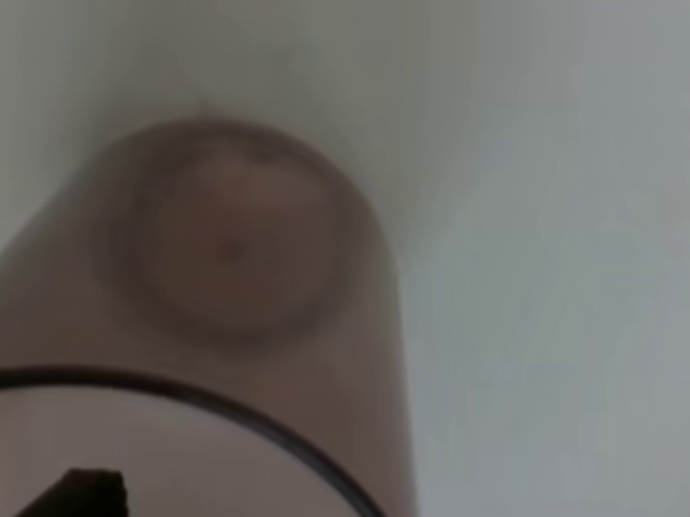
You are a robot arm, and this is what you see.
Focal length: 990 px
Q1. what depth is the spot at (569, 380) at
A1. roughly 20.8 centimetres

Q2. Say the depth of the spot at (33, 133).
A2. roughly 18.9 centimetres

Q3. Is the spot at (509, 123) less than 8 centimetres from the camera? (yes/no)
A3. no

Q4. Where along the depth axis is the spot at (403, 123), counting from the camera?
A4. roughly 18.5 centimetres

Q5. How far is the spot at (509, 123) away from the spot at (319, 116)?
A5. roughly 3.5 centimetres

Q6. What's the camera depth reading for the spot at (574, 102)?
A6. roughly 18.2 centimetres

Q7. What's the camera's distance to the spot at (25, 84)?
A7. roughly 18.4 centimetres

